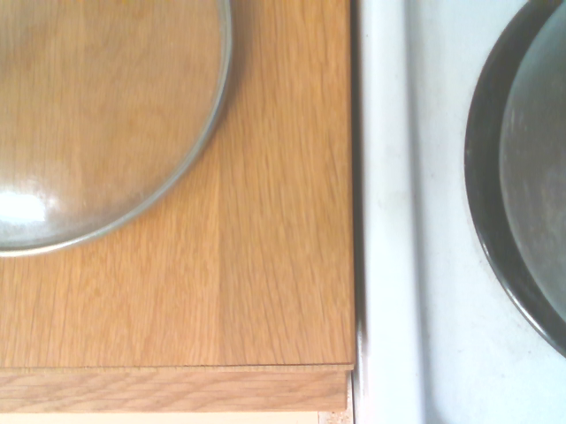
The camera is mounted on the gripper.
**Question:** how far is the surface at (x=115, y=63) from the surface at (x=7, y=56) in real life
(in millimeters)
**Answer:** 43 mm

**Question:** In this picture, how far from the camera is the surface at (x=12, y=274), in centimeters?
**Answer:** 20.6 cm

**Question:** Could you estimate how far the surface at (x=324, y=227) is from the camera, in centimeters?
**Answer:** 20.4 cm

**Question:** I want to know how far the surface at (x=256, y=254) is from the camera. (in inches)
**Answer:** 8.0 in

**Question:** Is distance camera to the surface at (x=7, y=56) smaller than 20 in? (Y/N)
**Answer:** Y

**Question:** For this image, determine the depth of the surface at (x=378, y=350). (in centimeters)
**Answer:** 20.5 cm

